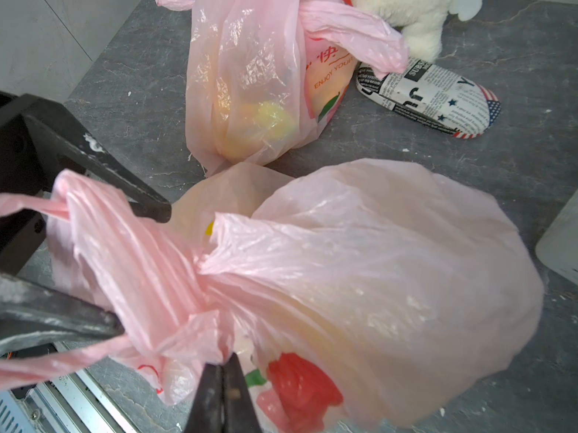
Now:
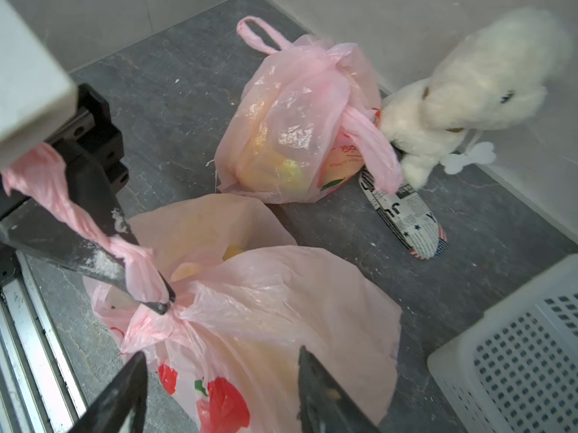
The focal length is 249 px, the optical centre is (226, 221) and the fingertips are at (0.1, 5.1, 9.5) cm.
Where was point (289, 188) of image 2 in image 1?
[278, 135]
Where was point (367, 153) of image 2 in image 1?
[350, 41]
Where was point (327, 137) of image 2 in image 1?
[294, 51]
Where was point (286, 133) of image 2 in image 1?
[246, 74]
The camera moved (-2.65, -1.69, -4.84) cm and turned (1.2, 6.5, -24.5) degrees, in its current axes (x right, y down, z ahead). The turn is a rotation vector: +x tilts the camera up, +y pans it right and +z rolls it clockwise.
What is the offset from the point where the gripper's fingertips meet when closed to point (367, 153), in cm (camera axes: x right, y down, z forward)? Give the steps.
In image 1: (350, 41)
Lens distortion: small, but non-square pixels can throw off triangulation
Depth by eye ≈ 27.4 cm
Right of the camera ≈ 15.5 cm
Down from the camera ≈ -6.9 cm
From the fingertips = (right, down, depth) − fingertips = (15.5, -6.9, 27.4) − (0.1, 5.1, 9.5) = (15.4, -12.0, 17.9) cm
Is that point where the fingertips would close? no
